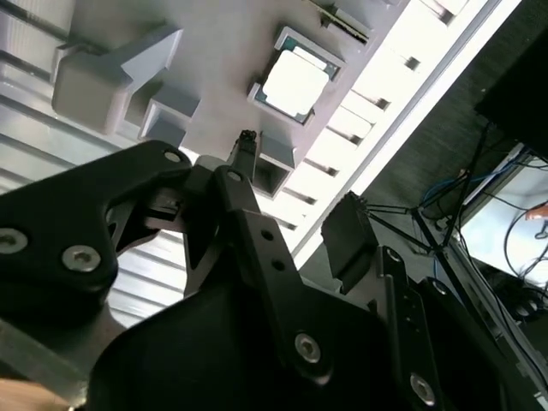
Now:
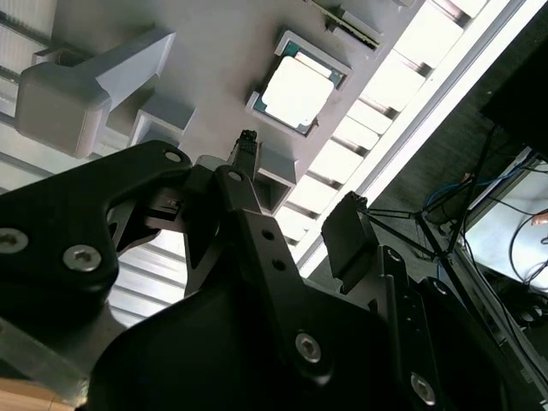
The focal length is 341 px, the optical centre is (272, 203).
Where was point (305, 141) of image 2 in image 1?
[302, 129]
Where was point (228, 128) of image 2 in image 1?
[231, 117]
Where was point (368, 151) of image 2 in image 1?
[361, 139]
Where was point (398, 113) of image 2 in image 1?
[389, 103]
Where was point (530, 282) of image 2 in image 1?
[525, 277]
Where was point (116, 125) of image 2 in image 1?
[131, 114]
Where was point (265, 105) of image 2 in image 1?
[266, 96]
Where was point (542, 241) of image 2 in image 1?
[536, 236]
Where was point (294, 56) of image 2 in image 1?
[292, 50]
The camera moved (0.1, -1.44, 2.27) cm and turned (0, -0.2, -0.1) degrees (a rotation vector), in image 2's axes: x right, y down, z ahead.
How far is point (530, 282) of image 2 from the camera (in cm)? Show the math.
In image 1: (525, 277)
Lens distortion: small
Without the rotation = (525, 277) rotated by (0, 0.2, 0.1) degrees = (527, 278)
Disparity in y = 278 - 282 = -4 px, too small to triangulate
Estimated depth ≈ 142.3 cm
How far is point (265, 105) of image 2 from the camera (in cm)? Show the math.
In image 1: (266, 96)
Lens distortion: small
Without the rotation = (266, 96) rotated by (0, 0.2, 0.1) degrees = (267, 96)
Disparity in y = 96 - 105 = -9 px, too small to triangulate
Estimated depth ≈ 25.7 cm
